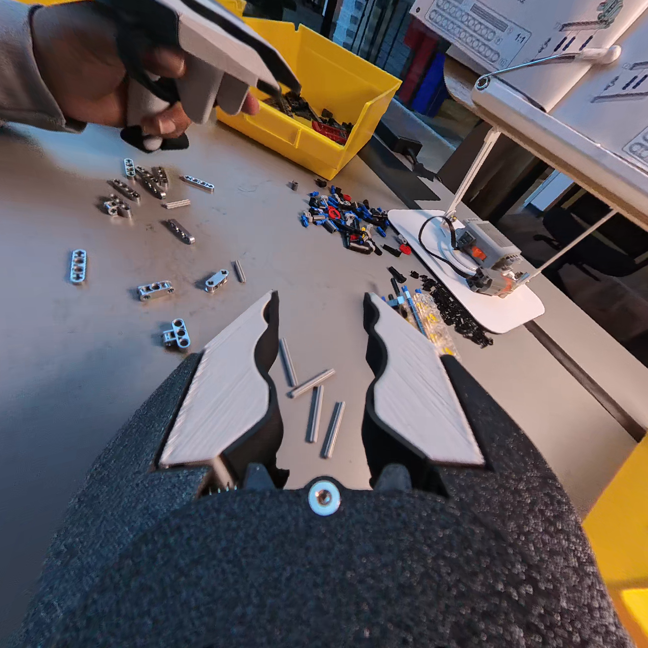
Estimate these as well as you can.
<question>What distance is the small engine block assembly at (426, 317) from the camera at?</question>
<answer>approx. 22.3 centimetres</answer>
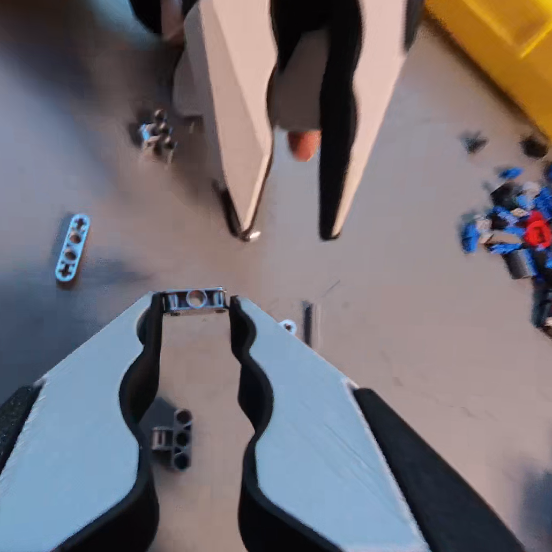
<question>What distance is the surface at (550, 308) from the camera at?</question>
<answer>approx. 25.8 centimetres</answer>
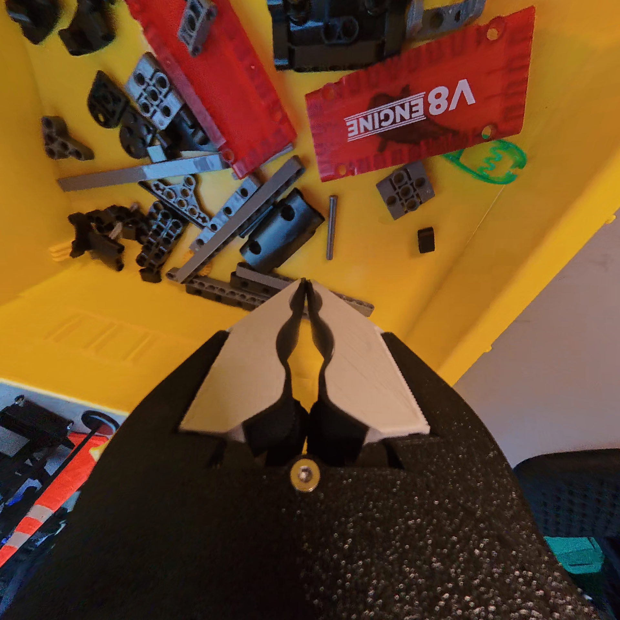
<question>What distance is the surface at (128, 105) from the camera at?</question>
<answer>approx. 14.0 centimetres</answer>
